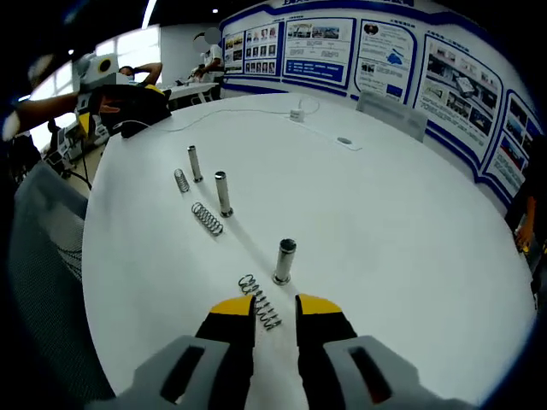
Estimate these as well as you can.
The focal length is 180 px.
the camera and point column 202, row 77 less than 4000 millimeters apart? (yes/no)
Yes.
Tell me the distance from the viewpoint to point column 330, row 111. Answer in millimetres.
Roughly 685 millimeters.
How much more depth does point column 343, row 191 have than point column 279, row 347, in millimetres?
Roughly 149 millimeters.
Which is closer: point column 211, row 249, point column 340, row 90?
Point column 211, row 249.
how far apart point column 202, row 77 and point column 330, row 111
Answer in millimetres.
Roughly 2433 millimeters.
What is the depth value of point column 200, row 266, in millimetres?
Roughly 162 millimeters.
